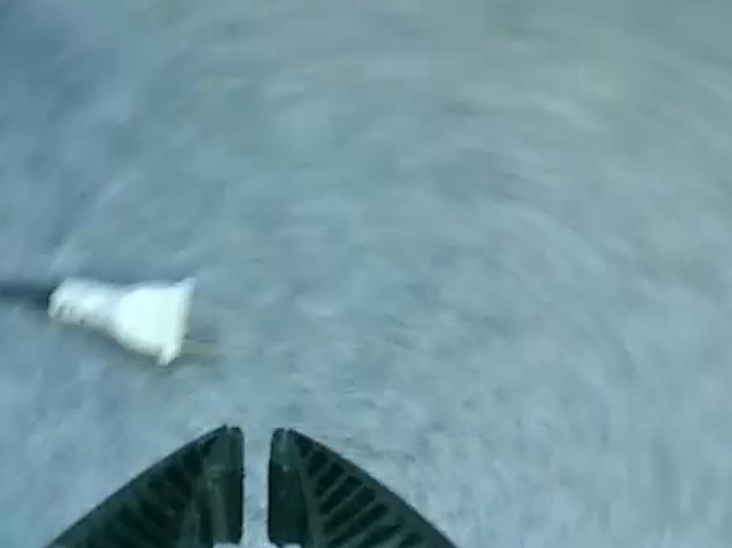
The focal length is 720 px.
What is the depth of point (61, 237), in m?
0.220
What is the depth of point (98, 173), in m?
0.220
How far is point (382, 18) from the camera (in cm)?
23.2
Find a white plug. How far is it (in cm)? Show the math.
Position in the image: (143, 314)
Edge pixels: (61, 322), (186, 322)
Apparent size = 186 - 61 = 125 px
Real size ≈ 3.8 cm
Depth = focal length · real size / apparent size = 720 · 3.8 / 125 = 21.9 cm
